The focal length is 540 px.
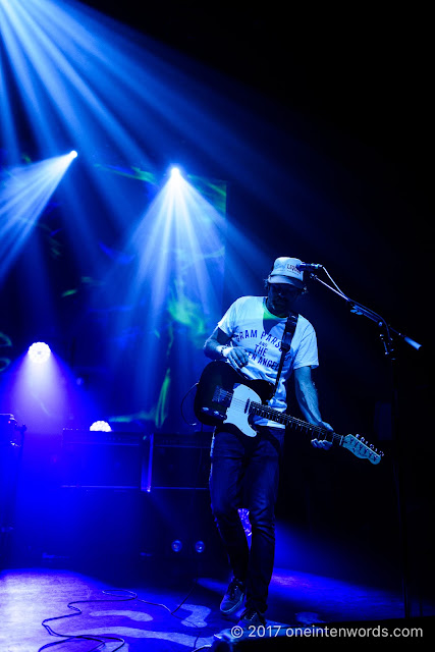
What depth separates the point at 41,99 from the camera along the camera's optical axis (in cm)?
680

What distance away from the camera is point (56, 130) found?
7.16 metres

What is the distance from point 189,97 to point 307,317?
3095 mm

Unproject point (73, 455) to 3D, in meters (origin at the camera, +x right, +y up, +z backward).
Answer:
(-1.39, -1.26, -5.28)

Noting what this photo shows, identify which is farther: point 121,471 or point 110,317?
point 110,317

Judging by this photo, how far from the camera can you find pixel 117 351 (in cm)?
747

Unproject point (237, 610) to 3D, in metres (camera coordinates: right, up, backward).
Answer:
(0.13, -1.83, -3.50)

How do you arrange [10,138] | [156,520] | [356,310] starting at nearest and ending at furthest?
[356,310] → [156,520] → [10,138]

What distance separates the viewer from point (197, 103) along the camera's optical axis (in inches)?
263

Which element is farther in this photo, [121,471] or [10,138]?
[10,138]

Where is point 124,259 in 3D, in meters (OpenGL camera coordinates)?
(-1.30, 0.93, -7.61)

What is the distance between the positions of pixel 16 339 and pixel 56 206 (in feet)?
6.20

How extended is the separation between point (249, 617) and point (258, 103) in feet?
17.6

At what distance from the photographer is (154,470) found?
5164 mm

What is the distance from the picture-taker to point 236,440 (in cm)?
350

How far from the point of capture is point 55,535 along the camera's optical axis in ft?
16.8

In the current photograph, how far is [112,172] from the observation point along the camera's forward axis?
25.0ft

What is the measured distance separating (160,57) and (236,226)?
2536mm

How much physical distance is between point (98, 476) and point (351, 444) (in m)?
2.68

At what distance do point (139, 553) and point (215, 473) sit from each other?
1961mm

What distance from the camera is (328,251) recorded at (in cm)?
712

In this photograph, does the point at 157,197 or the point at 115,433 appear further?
the point at 157,197

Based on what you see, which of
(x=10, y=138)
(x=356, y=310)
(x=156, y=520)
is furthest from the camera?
(x=10, y=138)
